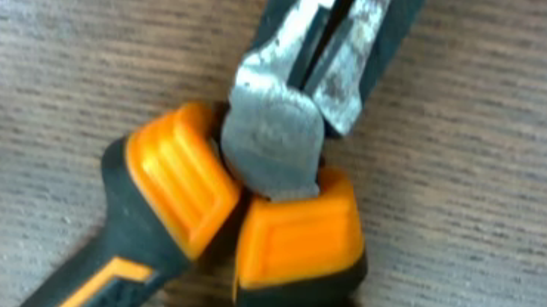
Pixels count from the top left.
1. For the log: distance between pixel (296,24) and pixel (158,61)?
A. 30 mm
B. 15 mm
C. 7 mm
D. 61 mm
A
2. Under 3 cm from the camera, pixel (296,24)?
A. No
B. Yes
A
